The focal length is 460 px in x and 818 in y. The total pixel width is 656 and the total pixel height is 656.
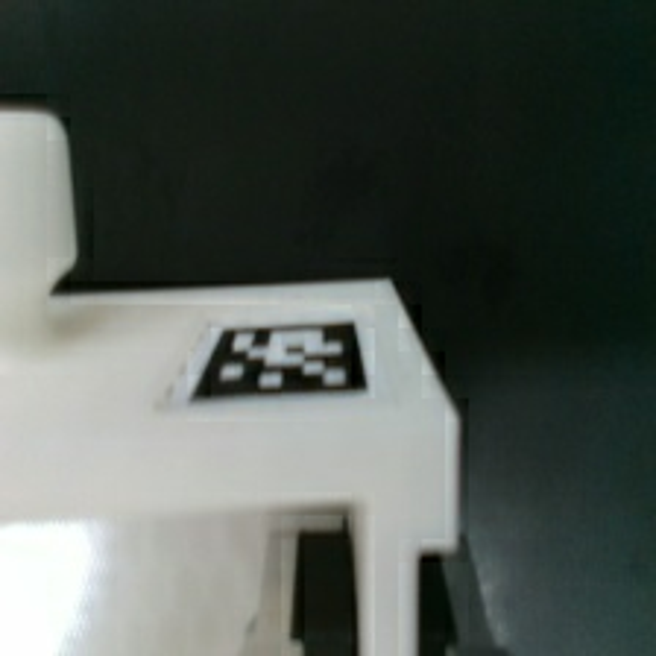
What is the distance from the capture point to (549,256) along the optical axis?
0.290 ft

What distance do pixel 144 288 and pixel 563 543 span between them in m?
0.090

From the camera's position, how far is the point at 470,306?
0.090 meters

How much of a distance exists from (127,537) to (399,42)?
0.066 meters

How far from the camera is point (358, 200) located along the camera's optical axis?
0.285ft

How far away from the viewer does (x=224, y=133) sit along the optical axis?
0.085 m

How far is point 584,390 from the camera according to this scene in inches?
3.63

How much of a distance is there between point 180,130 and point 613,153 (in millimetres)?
80

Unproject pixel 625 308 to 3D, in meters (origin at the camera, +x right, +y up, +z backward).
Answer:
(0.057, 0.002, -0.090)

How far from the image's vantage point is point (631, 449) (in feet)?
0.308

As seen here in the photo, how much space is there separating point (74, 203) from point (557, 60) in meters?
0.090

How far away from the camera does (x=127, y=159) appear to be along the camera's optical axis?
0.086 meters

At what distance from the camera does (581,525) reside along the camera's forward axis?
0.096 metres

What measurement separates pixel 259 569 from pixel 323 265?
3.3cm

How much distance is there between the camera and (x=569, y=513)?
96 mm

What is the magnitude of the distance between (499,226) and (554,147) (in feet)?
0.041

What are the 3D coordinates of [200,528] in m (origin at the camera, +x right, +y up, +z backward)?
(-0.021, -0.019, -0.075)

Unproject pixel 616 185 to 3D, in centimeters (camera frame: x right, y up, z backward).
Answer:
(5.3, 1.4, -8.7)
